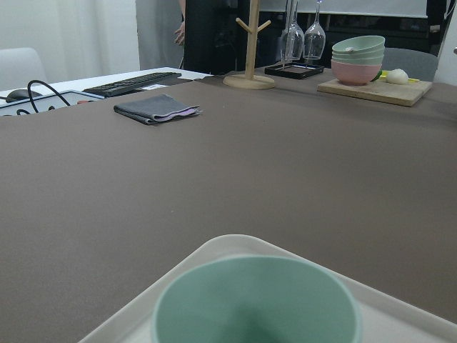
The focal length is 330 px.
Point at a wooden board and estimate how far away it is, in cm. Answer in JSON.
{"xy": [378, 91], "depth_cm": 85.1}
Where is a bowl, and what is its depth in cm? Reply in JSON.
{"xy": [248, 299], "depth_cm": 18.6}
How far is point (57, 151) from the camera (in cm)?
46.0
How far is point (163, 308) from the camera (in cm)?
15.7
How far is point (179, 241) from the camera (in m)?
0.293
